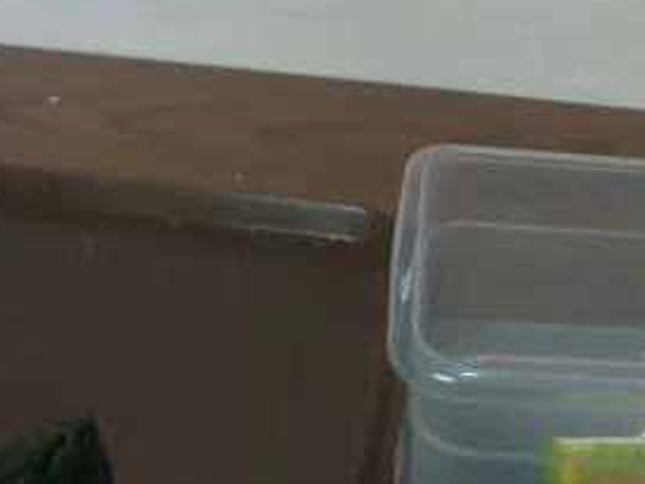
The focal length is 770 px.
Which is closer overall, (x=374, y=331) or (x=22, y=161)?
(x=374, y=331)

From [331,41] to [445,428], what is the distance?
43.7 cm

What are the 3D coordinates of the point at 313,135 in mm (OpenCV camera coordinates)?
(-4, -72, 528)

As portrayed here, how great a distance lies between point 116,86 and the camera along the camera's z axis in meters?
0.593

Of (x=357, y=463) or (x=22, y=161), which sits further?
(x=22, y=161)

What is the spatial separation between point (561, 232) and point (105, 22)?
0.451m

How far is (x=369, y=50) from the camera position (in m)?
0.605

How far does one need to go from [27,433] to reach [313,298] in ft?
0.424

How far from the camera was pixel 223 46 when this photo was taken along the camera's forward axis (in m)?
0.628

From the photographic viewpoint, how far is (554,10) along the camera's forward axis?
1.829 feet

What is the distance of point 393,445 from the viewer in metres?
0.301

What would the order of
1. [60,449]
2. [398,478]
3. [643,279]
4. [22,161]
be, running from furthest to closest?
[22,161] → [643,279] → [398,478] → [60,449]

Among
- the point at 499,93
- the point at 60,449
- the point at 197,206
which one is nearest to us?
the point at 60,449

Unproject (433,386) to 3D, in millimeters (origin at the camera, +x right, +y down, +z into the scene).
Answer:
(31, 39, 211)

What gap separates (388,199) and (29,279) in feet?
0.630

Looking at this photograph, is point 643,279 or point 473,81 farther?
point 473,81

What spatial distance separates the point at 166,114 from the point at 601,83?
0.330m

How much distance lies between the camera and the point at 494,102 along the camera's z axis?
57.9 cm

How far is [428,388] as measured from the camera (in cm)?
21.1

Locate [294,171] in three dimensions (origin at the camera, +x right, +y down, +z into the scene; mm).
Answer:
(-15, -44, 488)

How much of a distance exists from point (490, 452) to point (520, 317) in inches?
4.89

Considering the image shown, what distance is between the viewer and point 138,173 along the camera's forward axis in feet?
1.601

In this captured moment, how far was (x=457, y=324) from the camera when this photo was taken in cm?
34.8
